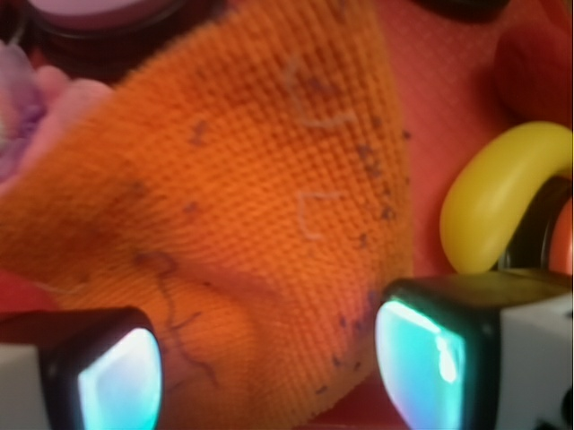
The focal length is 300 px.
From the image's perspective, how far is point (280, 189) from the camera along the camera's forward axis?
5.8 centimetres

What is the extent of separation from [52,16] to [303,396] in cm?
14.4

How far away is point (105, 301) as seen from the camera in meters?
0.08

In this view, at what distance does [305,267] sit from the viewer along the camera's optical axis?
0.06 meters

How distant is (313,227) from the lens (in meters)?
0.06

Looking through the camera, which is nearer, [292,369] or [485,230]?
[292,369]

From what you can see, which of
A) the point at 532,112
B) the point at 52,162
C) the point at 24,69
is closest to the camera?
the point at 52,162

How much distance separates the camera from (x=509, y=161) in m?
0.10

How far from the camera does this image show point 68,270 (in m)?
0.07

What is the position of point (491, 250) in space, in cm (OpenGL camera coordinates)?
(7.4, -1.1, -9.6)

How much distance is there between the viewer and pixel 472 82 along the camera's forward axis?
12.7 centimetres

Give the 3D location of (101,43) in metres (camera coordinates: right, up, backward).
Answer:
(-0.061, 0.063, -0.099)

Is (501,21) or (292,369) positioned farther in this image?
(501,21)

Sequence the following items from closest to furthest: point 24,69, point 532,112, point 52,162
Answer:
point 52,162 → point 24,69 → point 532,112

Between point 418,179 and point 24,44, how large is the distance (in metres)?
0.17

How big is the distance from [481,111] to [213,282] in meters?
0.13

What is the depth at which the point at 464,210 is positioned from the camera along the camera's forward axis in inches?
3.93

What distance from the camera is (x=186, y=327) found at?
0.245 feet

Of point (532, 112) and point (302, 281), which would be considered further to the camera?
point (532, 112)

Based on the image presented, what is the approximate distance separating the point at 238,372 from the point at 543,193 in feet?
0.39

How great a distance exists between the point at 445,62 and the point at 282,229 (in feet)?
0.41

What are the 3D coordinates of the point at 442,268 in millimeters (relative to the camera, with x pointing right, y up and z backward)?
(63, -18, -108)

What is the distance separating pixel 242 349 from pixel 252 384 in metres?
0.01
